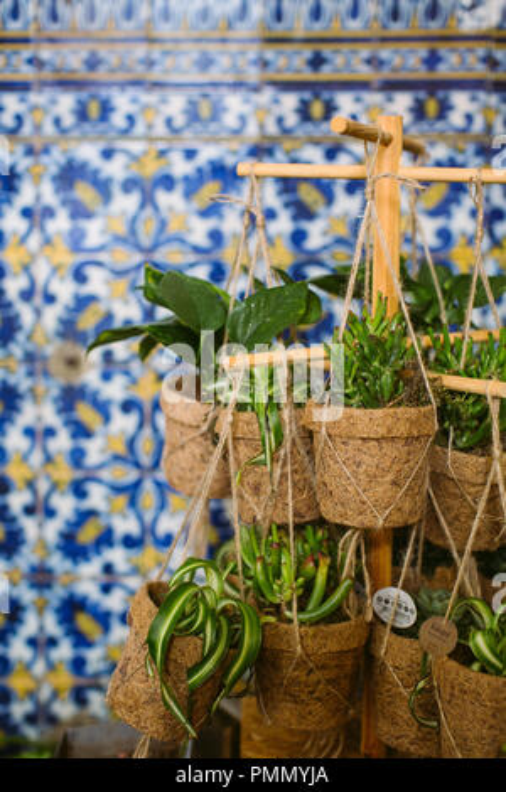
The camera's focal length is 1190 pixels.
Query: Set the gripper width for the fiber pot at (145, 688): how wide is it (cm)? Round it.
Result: I'd estimate 10 cm.
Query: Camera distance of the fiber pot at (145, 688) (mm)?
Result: The camera is 1092 mm from the fiber pot at (145, 688).
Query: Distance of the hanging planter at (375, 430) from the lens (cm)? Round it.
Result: Roughly 109 cm.
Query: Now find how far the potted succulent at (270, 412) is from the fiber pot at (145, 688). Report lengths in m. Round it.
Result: 0.29 m
